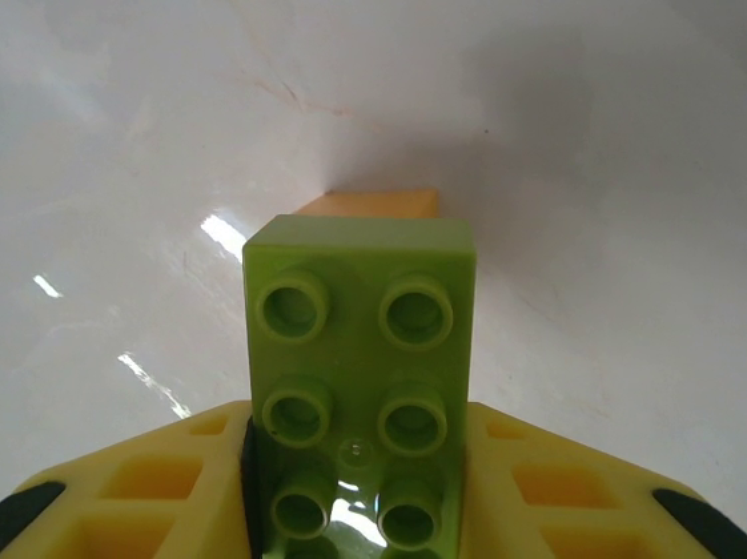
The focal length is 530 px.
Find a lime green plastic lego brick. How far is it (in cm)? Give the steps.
Location: (358, 302)
Opposite edges: (252, 387), (466, 387)
Size in the image = 466 - 252 = 214 px
Physical size ~ 3.1 cm
Depth = focal length * physical size / size in the image = 530 * 3.1 / 214 = 7.7 cm
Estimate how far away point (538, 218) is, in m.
0.13
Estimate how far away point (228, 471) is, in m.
0.07
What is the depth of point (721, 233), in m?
0.12
